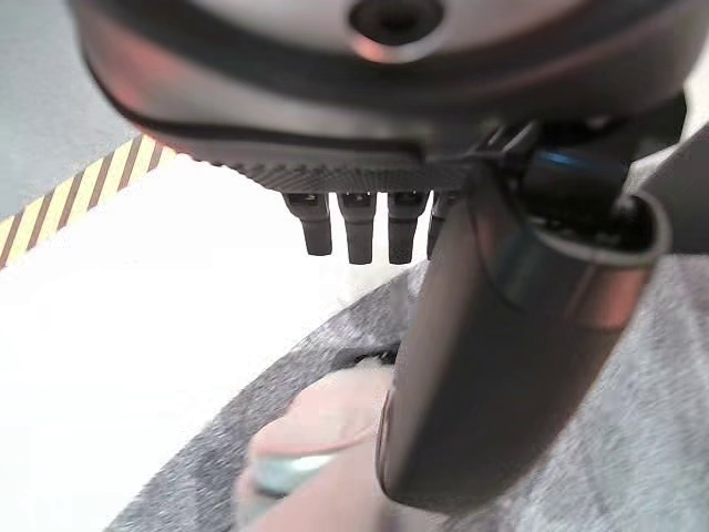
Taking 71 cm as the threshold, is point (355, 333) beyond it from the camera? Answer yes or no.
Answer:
No.
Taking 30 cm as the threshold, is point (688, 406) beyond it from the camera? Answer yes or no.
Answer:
Yes.
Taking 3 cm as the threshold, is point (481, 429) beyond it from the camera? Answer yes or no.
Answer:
Yes.
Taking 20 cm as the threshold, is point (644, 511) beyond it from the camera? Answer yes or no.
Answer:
Yes.
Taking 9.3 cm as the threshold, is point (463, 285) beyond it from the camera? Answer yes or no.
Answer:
No.
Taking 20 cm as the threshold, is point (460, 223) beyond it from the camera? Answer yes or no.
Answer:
No.
